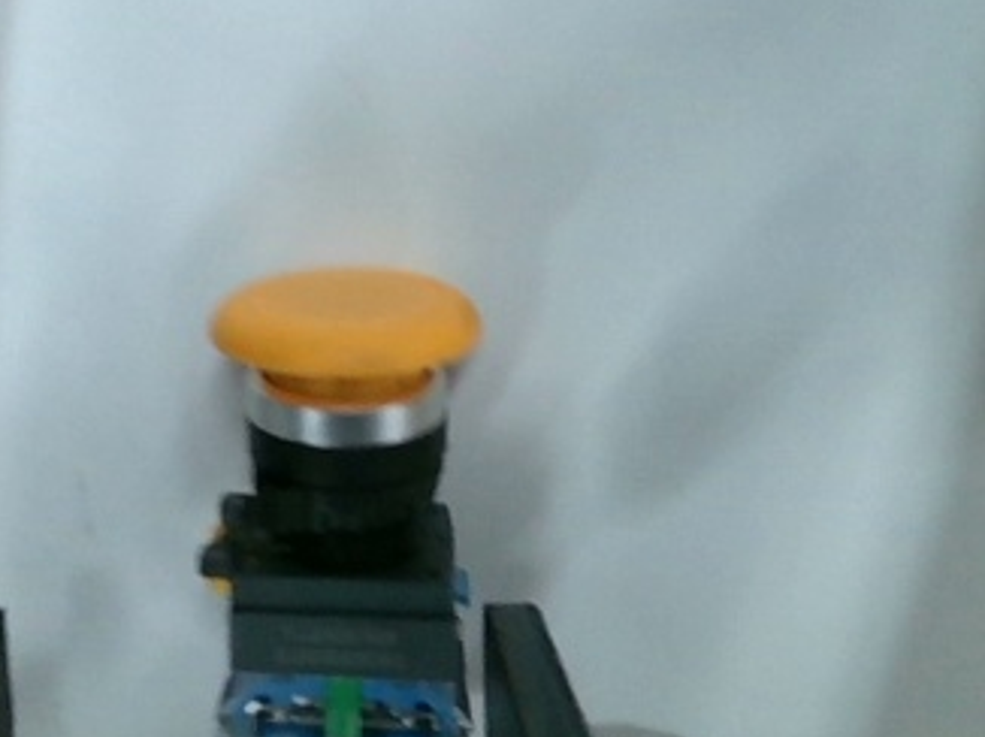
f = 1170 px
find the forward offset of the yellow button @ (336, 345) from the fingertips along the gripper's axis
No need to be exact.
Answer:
about 10cm
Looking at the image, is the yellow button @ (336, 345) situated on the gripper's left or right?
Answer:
right
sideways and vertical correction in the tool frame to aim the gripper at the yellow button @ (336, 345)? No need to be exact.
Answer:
2cm to the right, then 2cm up
